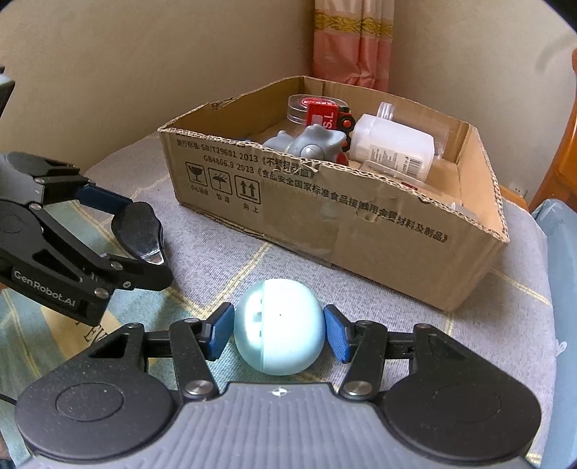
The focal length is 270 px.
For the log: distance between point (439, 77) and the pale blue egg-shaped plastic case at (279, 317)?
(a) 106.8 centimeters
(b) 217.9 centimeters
a
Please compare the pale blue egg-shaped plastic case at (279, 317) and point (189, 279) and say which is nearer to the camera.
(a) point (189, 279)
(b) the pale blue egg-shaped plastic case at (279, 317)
b
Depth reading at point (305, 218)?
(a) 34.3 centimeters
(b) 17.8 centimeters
b
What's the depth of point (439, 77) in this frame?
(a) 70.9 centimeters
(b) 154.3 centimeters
a
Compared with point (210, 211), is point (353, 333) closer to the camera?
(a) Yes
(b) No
a
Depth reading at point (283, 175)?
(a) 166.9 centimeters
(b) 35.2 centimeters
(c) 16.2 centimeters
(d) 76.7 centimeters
c
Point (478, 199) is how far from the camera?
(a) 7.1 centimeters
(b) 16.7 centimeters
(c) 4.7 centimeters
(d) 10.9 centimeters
b
